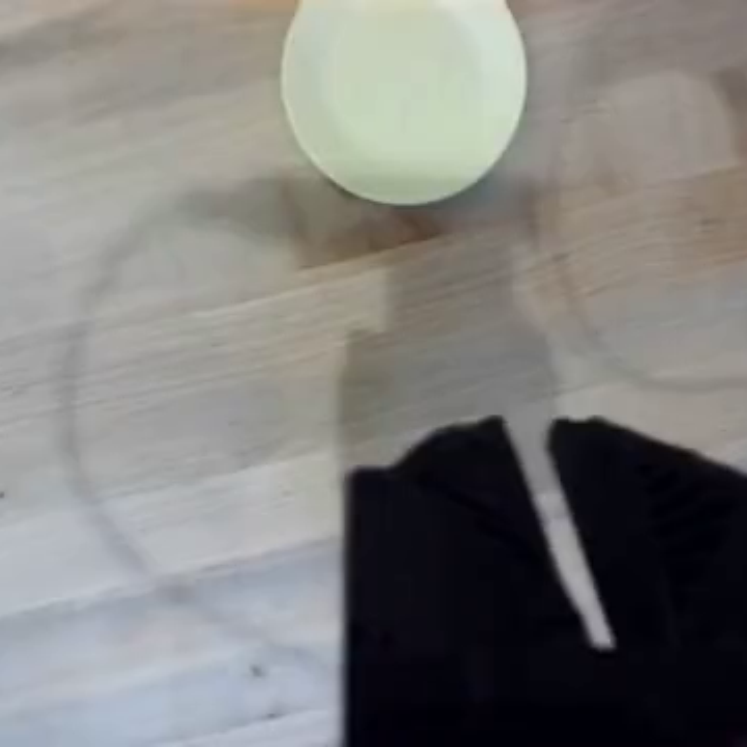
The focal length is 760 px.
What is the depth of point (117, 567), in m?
0.393
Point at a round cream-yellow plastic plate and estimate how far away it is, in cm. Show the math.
Location: (405, 69)
Endpoints: (285, 102), (523, 102)
Size in the image = 523 - 285 = 238 px
Physical size ≈ 11.3 cm
Depth = focal length · physical size / size in the image = 760 · 11.3 / 238 = 36.1 cm
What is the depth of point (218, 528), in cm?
39.2
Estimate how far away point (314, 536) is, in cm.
39.4
